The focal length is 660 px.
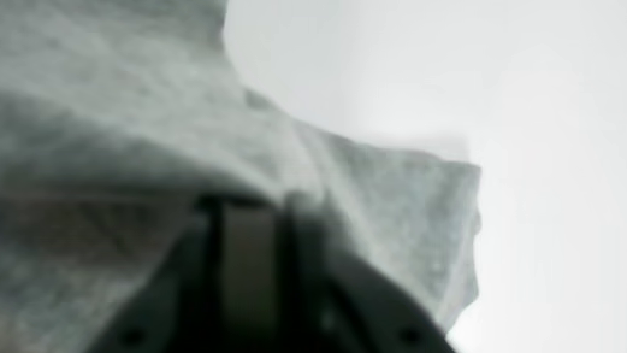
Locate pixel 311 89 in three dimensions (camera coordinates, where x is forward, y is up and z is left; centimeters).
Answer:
(22.6, 2.8, 0.1)

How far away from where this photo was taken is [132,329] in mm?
85

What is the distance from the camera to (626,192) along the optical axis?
0.275 metres

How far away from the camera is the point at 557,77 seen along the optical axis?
26.3cm

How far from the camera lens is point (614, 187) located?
0.273 metres

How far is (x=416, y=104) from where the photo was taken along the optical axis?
0.241 meters

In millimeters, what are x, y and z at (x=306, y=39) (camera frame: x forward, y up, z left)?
(226, 44, 3)

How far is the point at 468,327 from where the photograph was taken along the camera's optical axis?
251 millimetres

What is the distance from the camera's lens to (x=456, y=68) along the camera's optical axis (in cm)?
24.7

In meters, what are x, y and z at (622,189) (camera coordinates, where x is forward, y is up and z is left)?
(0.275, -0.006, -0.124)

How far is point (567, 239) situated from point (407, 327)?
19.9 centimetres

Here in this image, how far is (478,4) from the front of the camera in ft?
0.823

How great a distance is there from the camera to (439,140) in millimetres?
244
